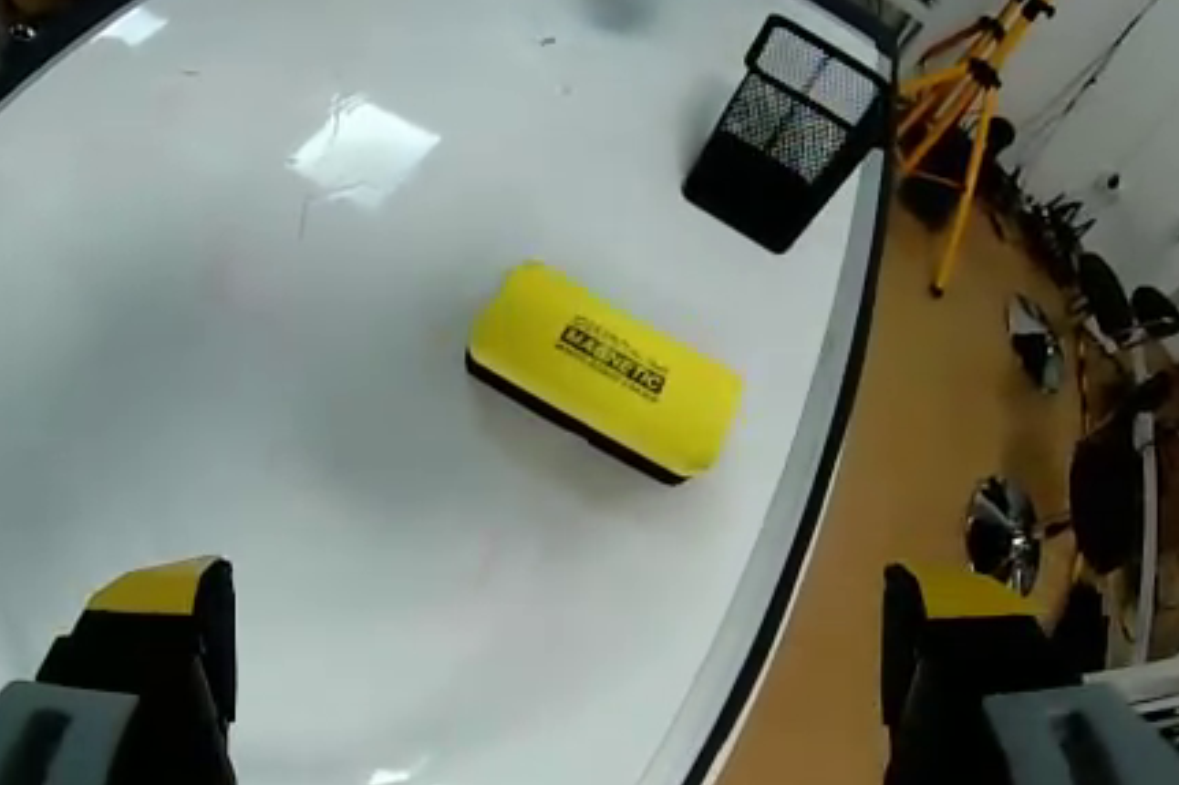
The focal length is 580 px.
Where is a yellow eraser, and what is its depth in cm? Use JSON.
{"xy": [553, 348], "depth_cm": 22.6}
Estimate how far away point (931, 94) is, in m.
1.483
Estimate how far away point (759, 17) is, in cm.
46.5
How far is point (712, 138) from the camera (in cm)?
28.4
